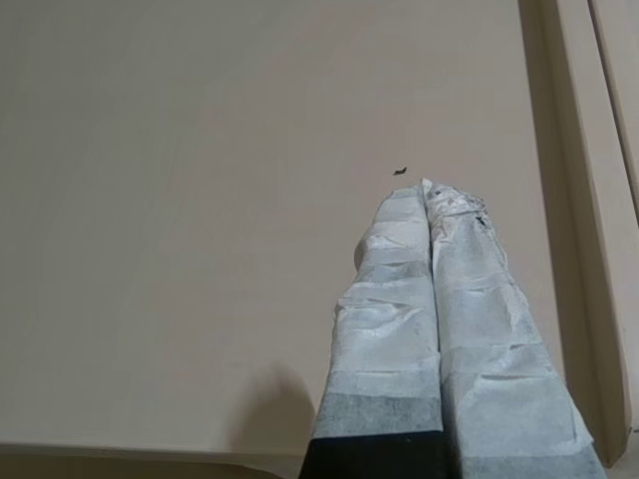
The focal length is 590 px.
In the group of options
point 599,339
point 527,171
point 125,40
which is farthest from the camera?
point 125,40

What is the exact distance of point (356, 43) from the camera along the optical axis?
0.316 metres

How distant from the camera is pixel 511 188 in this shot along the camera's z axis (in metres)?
0.262

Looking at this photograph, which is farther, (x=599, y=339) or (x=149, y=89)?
(x=149, y=89)

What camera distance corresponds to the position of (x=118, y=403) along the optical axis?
0.236 m

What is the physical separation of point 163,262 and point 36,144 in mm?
102

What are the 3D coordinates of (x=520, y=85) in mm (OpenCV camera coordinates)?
(103, -79, 289)

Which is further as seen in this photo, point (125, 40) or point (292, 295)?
point (125, 40)

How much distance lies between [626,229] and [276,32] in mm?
211

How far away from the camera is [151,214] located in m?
0.278

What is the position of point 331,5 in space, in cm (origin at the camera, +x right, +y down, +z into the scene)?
(0.7, -13.3, 33.1)

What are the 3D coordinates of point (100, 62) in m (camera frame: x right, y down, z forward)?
(-0.118, -0.096, 0.330)

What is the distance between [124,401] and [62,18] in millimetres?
234

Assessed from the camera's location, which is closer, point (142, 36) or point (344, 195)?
point (344, 195)

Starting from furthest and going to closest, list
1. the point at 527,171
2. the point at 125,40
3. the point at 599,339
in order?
the point at 125,40 → the point at 527,171 → the point at 599,339

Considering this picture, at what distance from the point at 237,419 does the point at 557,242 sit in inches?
5.98

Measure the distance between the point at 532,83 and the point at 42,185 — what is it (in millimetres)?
247

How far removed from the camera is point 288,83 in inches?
12.11

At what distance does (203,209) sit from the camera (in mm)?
276

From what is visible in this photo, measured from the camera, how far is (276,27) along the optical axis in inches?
12.92

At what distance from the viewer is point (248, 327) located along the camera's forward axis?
24.5 cm

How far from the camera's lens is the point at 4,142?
1.013 feet

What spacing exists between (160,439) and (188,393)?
0.019 metres
